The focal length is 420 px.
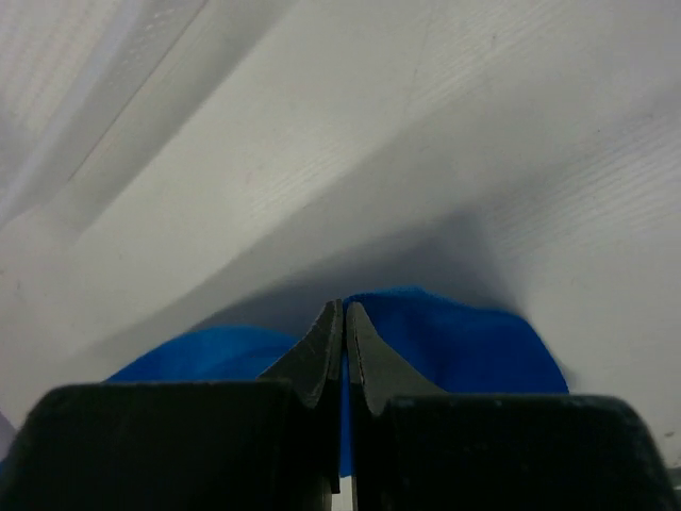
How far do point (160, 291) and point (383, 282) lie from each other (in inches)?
9.56

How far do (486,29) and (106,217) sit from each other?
1.228 ft

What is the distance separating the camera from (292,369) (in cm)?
8.7

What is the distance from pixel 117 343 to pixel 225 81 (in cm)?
34.9

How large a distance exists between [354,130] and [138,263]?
27.2 cm

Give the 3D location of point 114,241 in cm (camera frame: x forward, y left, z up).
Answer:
(42.2, 23.9, 2.1)

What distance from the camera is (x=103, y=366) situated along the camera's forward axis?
52.6cm

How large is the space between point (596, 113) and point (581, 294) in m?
0.116

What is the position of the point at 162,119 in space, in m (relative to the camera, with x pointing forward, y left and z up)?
(0.341, 0.153, 0.117)

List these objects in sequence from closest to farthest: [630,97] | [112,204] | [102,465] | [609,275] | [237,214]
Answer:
[102,465] < [630,97] < [609,275] < [237,214] < [112,204]

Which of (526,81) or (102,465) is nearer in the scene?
(102,465)

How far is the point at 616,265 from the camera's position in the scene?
26.4cm

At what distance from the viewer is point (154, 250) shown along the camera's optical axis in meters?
0.406

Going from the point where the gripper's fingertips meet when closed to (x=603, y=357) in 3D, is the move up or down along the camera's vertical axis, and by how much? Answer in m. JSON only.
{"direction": "down", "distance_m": 0.049}

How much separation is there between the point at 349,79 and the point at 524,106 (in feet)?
0.365

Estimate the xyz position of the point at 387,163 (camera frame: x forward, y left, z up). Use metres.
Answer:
(0.290, -0.027, 0.068)

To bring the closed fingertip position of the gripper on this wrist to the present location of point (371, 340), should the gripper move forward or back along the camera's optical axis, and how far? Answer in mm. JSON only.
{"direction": "back", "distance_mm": 44}

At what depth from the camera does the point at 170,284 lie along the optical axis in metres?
0.418

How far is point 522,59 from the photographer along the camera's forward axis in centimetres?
23.7

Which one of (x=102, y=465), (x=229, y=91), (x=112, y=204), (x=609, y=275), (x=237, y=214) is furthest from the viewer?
(x=112, y=204)

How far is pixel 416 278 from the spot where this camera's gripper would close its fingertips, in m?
0.177

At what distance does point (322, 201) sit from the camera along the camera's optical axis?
32.0 cm

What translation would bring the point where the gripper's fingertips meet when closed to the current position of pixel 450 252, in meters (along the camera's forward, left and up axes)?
(0.151, -0.074, 0.025)

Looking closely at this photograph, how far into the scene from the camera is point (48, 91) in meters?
0.368

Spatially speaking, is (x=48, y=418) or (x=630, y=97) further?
(x=630, y=97)

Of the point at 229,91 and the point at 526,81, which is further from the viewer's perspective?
the point at 229,91

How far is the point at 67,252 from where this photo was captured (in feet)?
1.500
